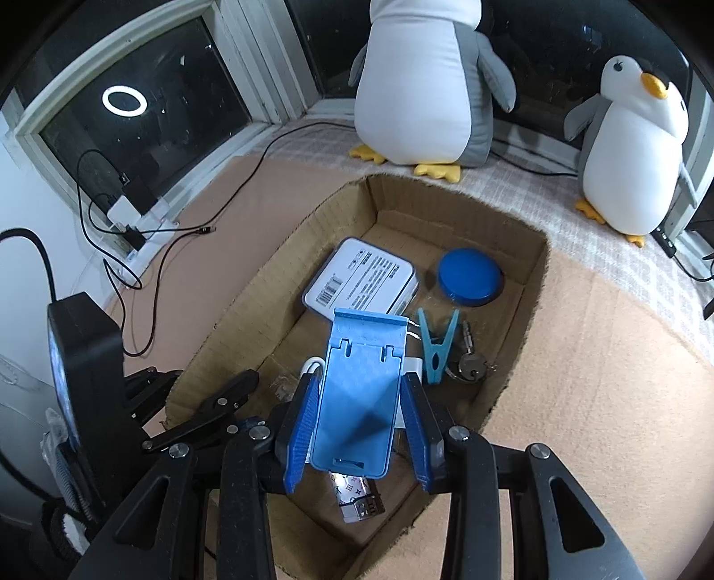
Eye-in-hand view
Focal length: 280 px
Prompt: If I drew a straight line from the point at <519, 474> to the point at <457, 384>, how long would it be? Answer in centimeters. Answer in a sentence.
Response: Measured in 3D, the distance from the point at <519, 474> to the point at <457, 384> is 12.0 cm.

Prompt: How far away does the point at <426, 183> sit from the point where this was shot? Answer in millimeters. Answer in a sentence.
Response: The point at <426, 183> is at a depth of 195 mm.

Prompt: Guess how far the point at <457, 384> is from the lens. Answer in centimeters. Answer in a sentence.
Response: Looking through the camera, the point at <457, 384> is about 18.0 cm away.

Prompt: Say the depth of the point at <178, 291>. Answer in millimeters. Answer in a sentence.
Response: Relative to the camera, the point at <178, 291> sits at a depth of 301 mm.

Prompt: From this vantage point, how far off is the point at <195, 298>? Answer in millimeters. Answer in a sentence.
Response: The distance from the camera to the point at <195, 298> is 286 mm.

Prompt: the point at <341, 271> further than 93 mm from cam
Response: Yes

